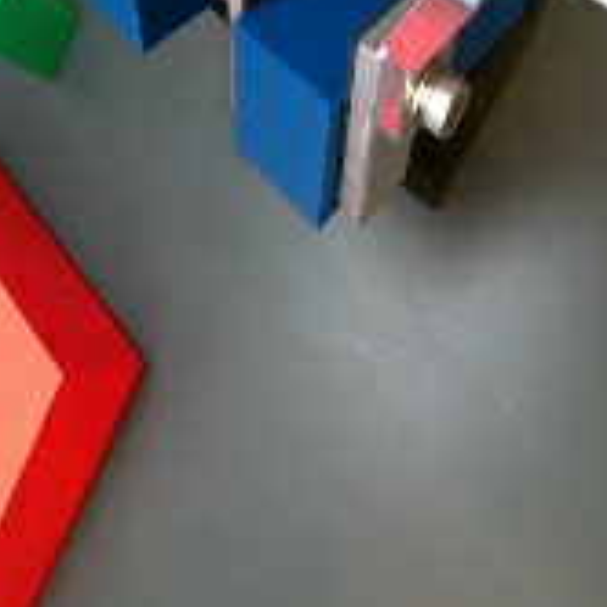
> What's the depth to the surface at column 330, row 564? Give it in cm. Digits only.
23.4
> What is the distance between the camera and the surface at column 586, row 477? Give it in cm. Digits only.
19.8
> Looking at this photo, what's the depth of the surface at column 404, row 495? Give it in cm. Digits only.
22.2
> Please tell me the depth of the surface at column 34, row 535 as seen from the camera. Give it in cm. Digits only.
26.2
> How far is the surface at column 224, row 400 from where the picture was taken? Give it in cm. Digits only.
25.3
